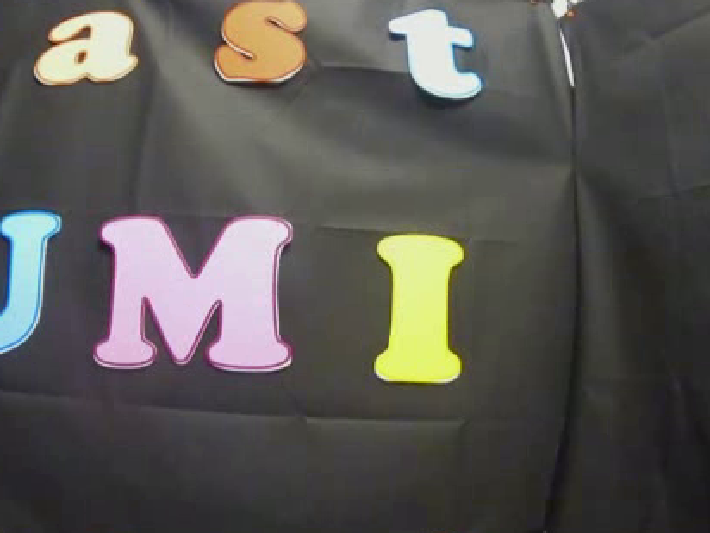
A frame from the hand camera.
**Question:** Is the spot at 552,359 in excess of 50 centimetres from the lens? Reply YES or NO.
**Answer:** YES

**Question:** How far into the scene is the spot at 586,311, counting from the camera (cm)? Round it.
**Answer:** About 106 centimetres.

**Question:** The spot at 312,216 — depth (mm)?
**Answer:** Roughly 1031 millimetres from the viewpoint.

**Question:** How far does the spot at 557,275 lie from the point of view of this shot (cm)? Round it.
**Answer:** Roughly 109 centimetres.

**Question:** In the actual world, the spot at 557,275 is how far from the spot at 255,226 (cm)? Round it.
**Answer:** That's roughly 60 centimetres.

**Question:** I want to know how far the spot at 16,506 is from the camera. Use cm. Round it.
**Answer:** 81 centimetres, roughly.

